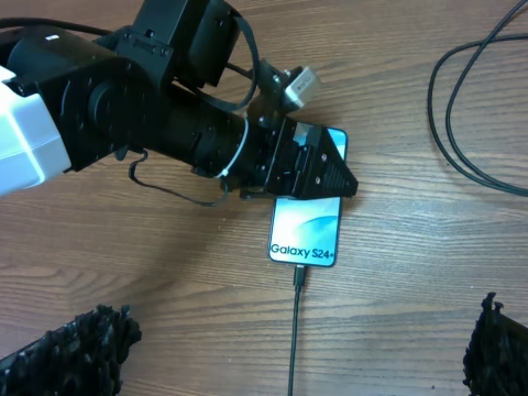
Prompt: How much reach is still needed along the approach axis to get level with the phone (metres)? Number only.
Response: 0.285

